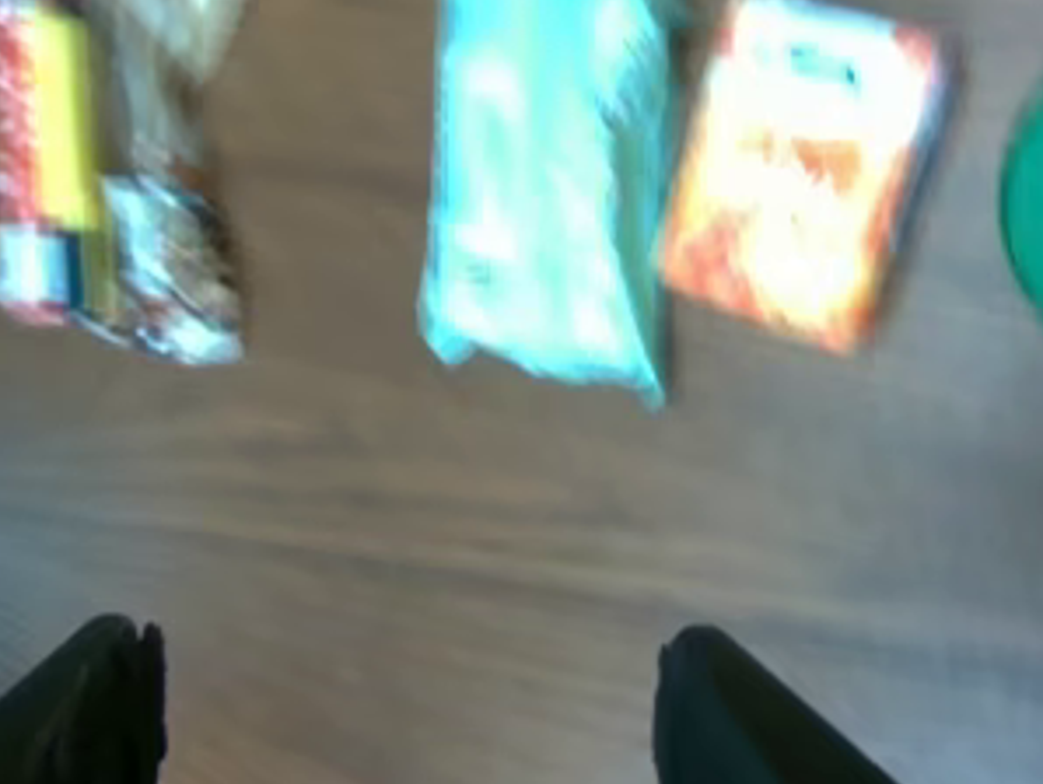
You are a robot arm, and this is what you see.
What's the minimum gripper opening that fits around the packet at (827, 78)?
A. 113 millimeters B. 13 millimeters C. 27 millimeters D. 55 millimeters
D
How long do you think the packet at (827, 78) is?
A. 79 millimeters B. 39 millimeters
A
